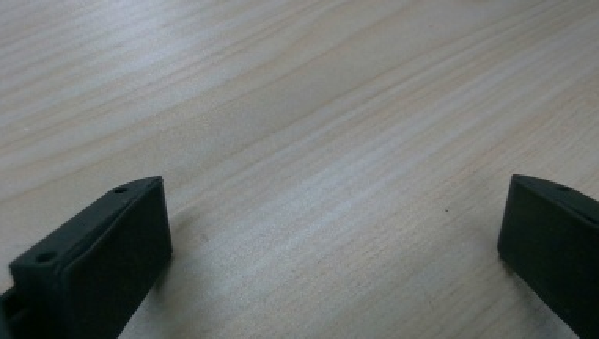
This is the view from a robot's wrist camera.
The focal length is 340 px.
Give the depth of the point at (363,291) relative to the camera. 0.094m
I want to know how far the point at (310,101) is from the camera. 0.123m
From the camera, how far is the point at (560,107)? 0.123m
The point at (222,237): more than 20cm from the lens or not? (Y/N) N
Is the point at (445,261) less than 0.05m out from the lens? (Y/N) N
